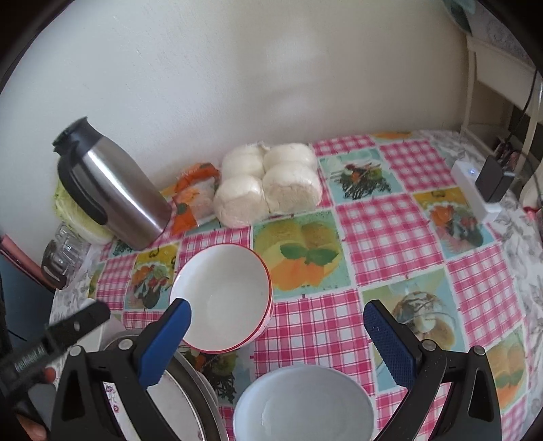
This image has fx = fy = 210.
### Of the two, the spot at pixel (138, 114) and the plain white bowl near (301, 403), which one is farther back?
Between the spot at pixel (138, 114) and the plain white bowl near (301, 403), the more distant from the lens is the spot at pixel (138, 114).

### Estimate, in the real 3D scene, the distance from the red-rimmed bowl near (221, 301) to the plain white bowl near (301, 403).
Measured in 3D, the distance from the red-rimmed bowl near (221, 301) to the plain white bowl near (301, 403) is 14.9 centimeters.

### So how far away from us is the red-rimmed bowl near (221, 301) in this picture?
From the viewpoint of this photo, the red-rimmed bowl near (221, 301) is 23.8 centimeters away.

